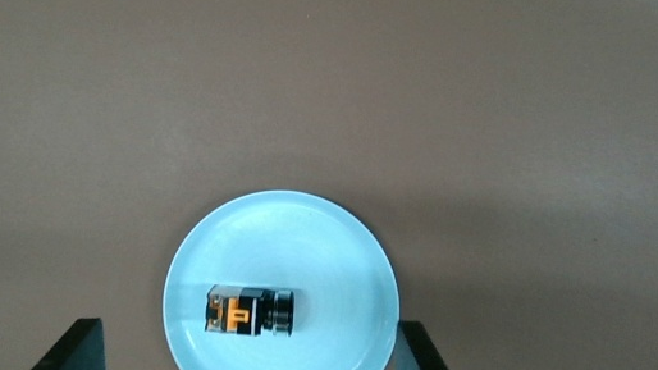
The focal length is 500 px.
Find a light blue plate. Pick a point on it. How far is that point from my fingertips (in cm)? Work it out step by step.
Where the fingertips would meet: pixel (249, 348), depth ~ 16.4 cm
Light blue plate: pixel (269, 238), depth ~ 40.6 cm
Ahead = object depth - fingertip depth = 40.6 - 16.4 = 24.2 cm
Right of the fingertips ~ 0.1 cm
Down from the fingertips ~ 0.2 cm
Total distance = sqrt(ahead**2 + right**2 + down**2) = sqrt(24.2**2 + 0.1**2 + 0.2**2) = 24.2 cm
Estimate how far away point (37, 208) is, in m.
0.423
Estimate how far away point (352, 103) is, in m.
0.411
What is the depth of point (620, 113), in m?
0.399
